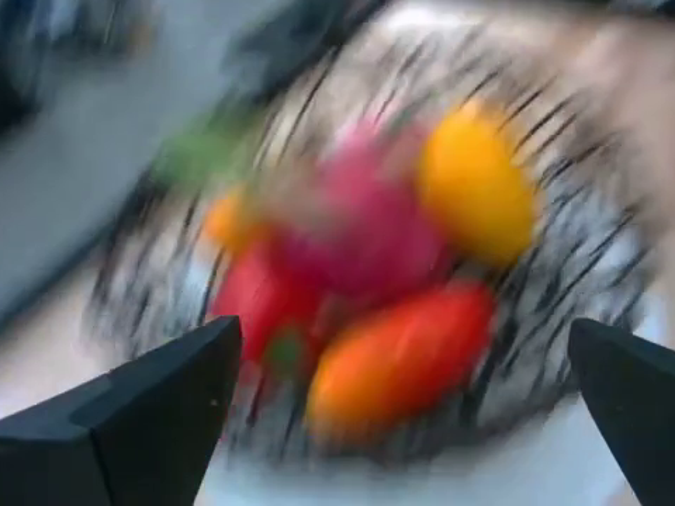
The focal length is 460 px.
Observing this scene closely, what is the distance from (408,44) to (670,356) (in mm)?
564

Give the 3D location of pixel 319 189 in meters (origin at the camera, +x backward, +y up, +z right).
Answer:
(-0.283, 0.039, -0.010)

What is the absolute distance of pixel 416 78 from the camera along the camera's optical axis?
0.522 metres

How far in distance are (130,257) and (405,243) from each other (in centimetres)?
29.6

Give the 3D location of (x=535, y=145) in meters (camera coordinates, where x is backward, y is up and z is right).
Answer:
(-0.412, 0.100, 0.184)

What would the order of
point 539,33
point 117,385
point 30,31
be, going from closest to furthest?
point 117,385
point 539,33
point 30,31

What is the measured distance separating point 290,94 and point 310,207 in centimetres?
33.4

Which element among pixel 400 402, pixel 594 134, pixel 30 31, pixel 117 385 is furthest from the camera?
pixel 30 31

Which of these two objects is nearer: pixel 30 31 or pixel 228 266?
pixel 228 266

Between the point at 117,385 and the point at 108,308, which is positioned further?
the point at 108,308

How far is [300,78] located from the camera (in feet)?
1.880

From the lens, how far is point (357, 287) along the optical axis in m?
0.253

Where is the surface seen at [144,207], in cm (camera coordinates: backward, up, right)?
(-48.4, 4.7, -19.9)

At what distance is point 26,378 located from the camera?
383 millimetres

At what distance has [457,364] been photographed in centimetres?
24.4

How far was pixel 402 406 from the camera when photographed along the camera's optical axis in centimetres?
24.2

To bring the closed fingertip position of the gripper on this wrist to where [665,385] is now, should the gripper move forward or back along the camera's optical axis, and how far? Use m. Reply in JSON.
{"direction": "back", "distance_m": 0.035}

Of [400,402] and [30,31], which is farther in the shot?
[30,31]

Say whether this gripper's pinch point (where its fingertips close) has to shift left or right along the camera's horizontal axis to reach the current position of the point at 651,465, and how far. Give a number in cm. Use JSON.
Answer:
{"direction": "right", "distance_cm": 3.9}

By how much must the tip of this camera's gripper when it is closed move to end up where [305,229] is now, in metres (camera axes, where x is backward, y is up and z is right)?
(-0.152, 0.033, -0.035)

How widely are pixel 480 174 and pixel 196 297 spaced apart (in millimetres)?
251

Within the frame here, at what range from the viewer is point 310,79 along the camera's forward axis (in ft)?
1.861

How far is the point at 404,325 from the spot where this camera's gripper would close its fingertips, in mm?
149

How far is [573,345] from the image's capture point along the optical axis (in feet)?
0.341

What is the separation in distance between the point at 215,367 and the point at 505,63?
517 mm

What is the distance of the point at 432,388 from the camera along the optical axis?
0.241 meters

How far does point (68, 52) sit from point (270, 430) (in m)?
3.349
